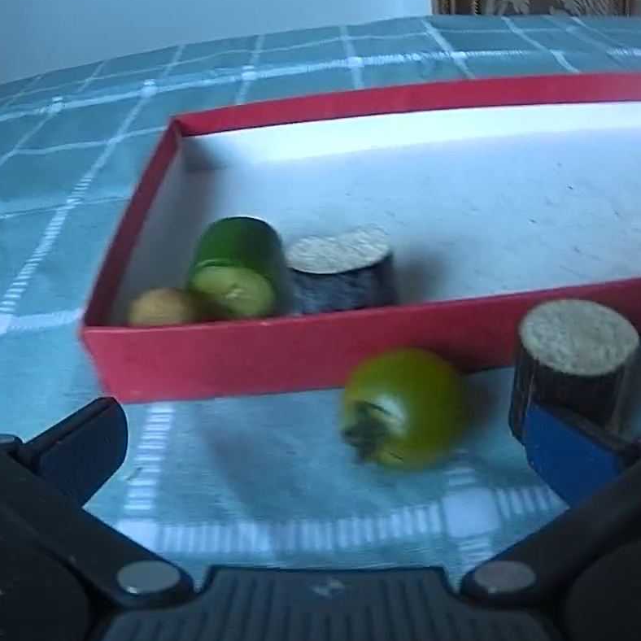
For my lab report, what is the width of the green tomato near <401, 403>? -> 3.4 centimetres wide.
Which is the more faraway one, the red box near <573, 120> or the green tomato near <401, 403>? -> The red box, I'd say.
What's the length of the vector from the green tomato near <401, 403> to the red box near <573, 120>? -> About 25.3 centimetres, straight-line.
